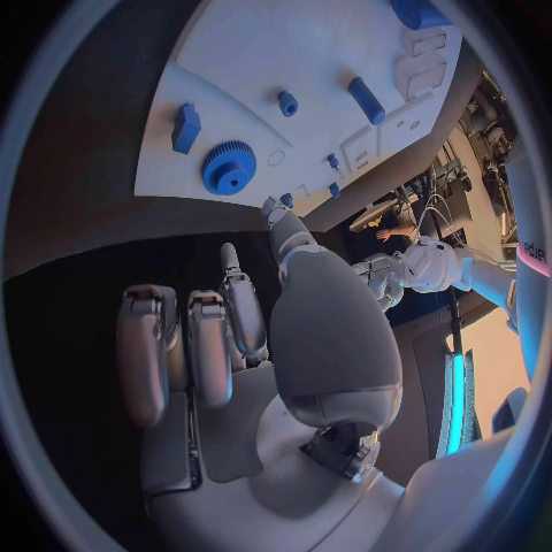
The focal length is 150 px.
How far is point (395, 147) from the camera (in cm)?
21.6
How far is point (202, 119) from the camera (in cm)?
9.2
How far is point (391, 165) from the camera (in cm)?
29.9
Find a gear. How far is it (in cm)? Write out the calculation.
Pixel: (229, 169)
Opposite edges: (228, 142), (228, 194)
Size in pixels = 194 - 142 = 52 px
True size ≈ 4.7 cm
Depth = focal length * true size / size in pixels = 150 * 4.7 / 52 = 13.6 cm
